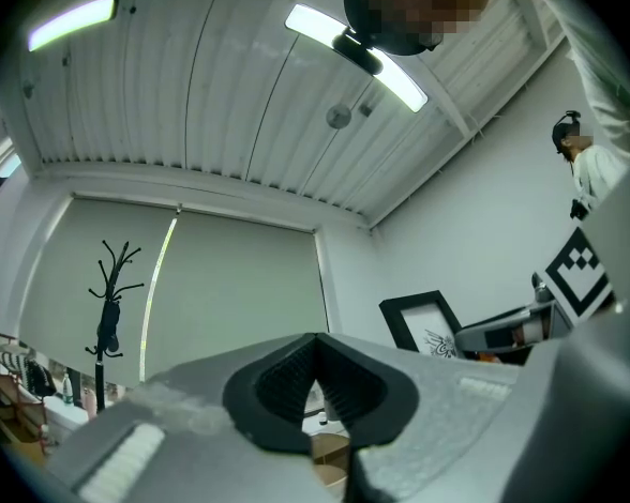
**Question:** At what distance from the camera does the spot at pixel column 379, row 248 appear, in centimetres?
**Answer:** About 244 cm from the camera.

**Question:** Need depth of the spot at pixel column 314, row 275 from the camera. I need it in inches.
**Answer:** That's 76 in.

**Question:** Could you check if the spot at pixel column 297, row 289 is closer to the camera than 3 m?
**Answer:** yes

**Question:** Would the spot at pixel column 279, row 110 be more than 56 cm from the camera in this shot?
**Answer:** yes

